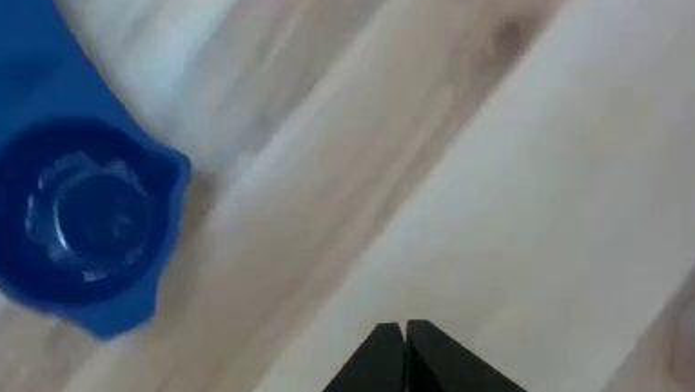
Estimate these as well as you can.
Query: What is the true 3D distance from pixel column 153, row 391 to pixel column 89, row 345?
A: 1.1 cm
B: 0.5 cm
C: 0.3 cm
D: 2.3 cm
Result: D: 2.3 cm
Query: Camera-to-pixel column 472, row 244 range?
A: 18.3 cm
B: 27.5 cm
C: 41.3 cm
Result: A: 18.3 cm
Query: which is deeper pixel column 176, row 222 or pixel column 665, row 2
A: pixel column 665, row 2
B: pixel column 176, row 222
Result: A: pixel column 665, row 2
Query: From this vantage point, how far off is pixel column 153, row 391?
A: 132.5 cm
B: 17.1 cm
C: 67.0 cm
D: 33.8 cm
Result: B: 17.1 cm
